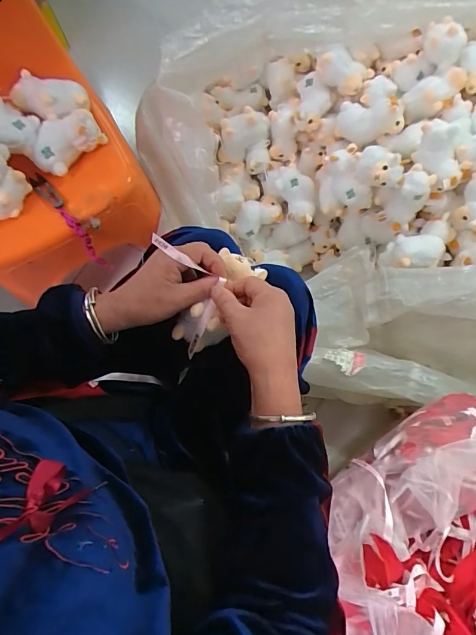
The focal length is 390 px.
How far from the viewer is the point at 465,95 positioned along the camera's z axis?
2.472 ft

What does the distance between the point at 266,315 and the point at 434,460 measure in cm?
35.3

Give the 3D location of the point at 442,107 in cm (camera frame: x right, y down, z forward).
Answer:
(38.3, -39.2, 73.8)

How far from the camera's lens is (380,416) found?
0.864m

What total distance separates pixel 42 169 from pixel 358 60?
0.630 m

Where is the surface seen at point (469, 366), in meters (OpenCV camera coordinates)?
(0.454, 0.096, 0.775)

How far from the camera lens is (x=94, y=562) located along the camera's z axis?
0.878ft

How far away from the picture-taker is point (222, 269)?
1.445ft

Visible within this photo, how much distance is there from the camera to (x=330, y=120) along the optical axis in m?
0.808

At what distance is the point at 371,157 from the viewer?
2.380 ft

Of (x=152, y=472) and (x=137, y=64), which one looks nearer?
(x=152, y=472)

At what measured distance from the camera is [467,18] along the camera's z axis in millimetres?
755

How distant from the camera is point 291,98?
83.5 cm

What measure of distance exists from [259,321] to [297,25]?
641 millimetres

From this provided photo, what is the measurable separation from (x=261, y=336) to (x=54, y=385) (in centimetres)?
26.0

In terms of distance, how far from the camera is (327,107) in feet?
2.660

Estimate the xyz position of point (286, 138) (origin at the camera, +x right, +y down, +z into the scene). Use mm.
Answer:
(106, -388, 855)

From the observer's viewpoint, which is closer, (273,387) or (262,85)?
(273,387)

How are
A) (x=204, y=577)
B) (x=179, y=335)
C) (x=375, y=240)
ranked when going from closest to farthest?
(x=204, y=577) < (x=179, y=335) < (x=375, y=240)

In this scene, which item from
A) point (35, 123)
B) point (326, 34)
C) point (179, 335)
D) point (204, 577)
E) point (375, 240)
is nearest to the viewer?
point (204, 577)

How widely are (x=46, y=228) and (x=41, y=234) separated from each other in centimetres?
1.3

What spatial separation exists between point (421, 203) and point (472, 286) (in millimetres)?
186

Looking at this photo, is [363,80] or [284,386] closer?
[284,386]
